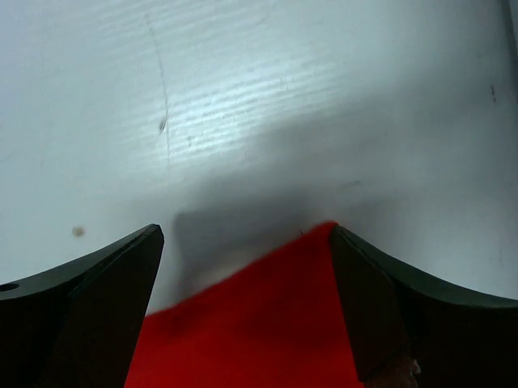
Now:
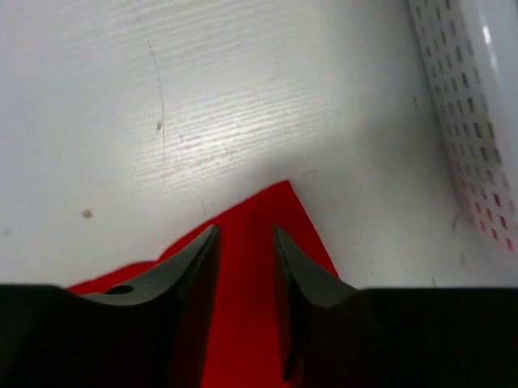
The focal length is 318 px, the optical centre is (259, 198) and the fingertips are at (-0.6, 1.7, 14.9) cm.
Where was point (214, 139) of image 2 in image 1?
[230, 142]
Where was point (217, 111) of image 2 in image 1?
[234, 107]
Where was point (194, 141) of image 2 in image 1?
[206, 145]
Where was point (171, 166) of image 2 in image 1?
[178, 176]
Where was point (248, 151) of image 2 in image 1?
[274, 157]
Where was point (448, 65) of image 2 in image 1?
out of view
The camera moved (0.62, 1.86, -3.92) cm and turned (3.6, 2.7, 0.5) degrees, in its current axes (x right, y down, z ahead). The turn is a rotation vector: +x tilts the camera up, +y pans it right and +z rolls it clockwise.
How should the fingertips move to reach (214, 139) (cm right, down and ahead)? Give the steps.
Match in image 1: (230, 142)
Lens distortion: small
With the camera's turn undone = (230, 142) rotated by (-3.6, -2.7, -0.5) degrees = (215, 162)
Disparity in y = 162 - 139 = 23 px
Pixels from centre = 162 - 198 = -36 px
Depth = (focal length * move down - pixels from centre * move ahead) / disparity = (318 * 1.86 - (-36) * (-3.92)) / 23 = (591.48 - 141.12) / 23 = 450.36 / 23 = 19.6 cm
Right of the camera = (x - centre x) * depth / focal length = (214 - 259) * 19.6 / 318 = -2.8 cm
Down from the camera = (y - centre y) * depth / focal length = (139 - 198) * 19.6 / 318 = -3.6 cm
From the fingertips = (right, down, depth) - fingertips = (-2.8, -3.6, 19.6) - (-0.6, 1.7, 14.9) = (-2.2, -5.3, 4.7) cm
Would the fingertips close on that exact spot? no
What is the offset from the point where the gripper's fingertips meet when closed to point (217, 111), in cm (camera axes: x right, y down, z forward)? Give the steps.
Match in image 1: (234, 107)
Lens distortion: small
With the camera's turn undone = (234, 107) rotated by (-3.6, -2.7, -0.5) degrees = (219, 128)
Disparity in y = 128 - 111 = 17 px
Pixels from centre = 128 - 198 = -70 px
Depth = (focal length * move down - pixels from centre * move ahead) / disparity = (318 * 1.86 - (-70) * (-3.92)) / 17 = (591.48 - 274.4) / 17 = 317.08 / 17 = 18.7 cm
Right of the camera = (x - centre x) * depth / focal length = (217 - 259) * 18.7 / 318 = -2.5 cm
Down from the camera = (y - centre y) * depth / focal length = (111 - 198) * 18.7 / 318 = -5.1 cm
From the fingertips = (right, down, depth) - fingertips = (-2.5, -5.1, 18.7) - (-0.6, 1.7, 14.9) = (-1.9, -6.8, 3.8) cm
Would the fingertips close on that exact spot? no
